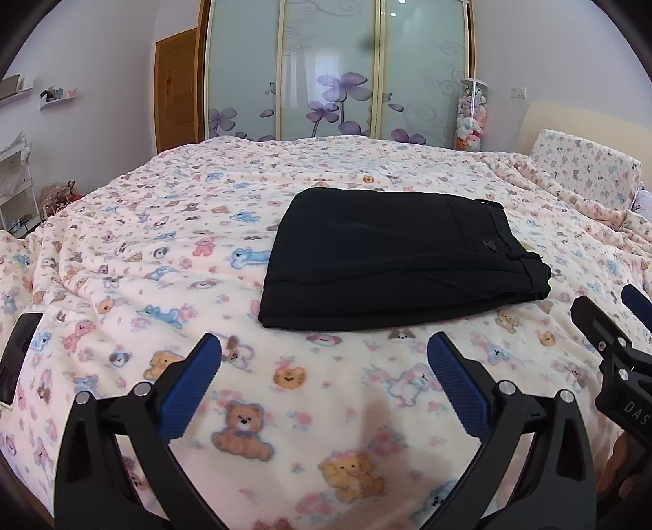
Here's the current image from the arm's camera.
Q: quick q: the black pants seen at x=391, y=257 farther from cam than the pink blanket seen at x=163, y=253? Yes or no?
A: no
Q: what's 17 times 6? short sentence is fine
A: 17 times 6 is 102.
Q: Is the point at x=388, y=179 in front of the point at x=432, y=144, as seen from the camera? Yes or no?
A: yes
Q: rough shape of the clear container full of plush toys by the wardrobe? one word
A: Cylindrical
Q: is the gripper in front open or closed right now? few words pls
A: It's open
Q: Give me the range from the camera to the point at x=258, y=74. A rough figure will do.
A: 65 in
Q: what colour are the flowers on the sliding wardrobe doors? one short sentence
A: The flowers are purple.
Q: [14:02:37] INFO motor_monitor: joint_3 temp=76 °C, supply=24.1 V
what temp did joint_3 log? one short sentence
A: Joint_3 logged a temperature of 76 °C.
